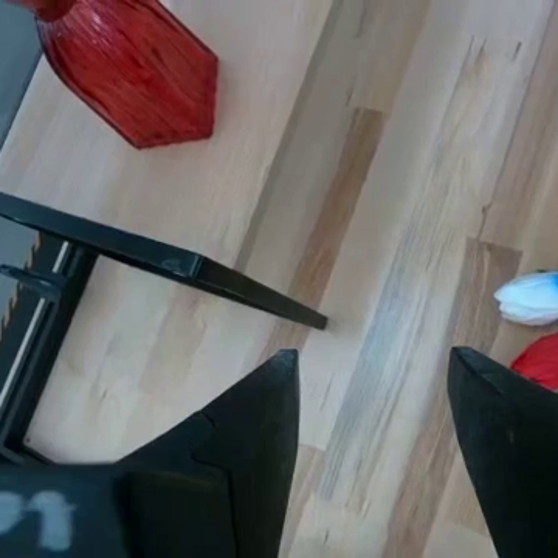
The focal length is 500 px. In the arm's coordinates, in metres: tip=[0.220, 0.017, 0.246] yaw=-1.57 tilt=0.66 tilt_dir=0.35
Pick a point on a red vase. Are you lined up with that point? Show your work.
Red vase: pixel (132, 61)
Where the gripper would land if lowered vertically: (444, 406)
Error right in the picture ≈ -0.122 m
Error up in the picture ≈ 0.150 m
Picture right, in the arm's axes = (cos(yaw), sin(yaw)) = (cos(-1.57), sin(-1.57)) = (0.001, -1.000)
Picture up, in the arm's axes = (-sin(yaw), cos(yaw)) = (1.000, 0.001)
Move = error right · picture right + error up · picture up = -0.122 · (0.001, -1.000) + 0.150 · (1.000, 0.001) = (0.150, 0.122) m
Goal = tip + move = (0.220, 0.017) + (0.150, 0.122) = (0.370, 0.139) m
Distance to move = √(0.150² + 0.122²) = 0.193 m
Lined up (within 0.02 m)? 0.193 ≥ 0.02, so no
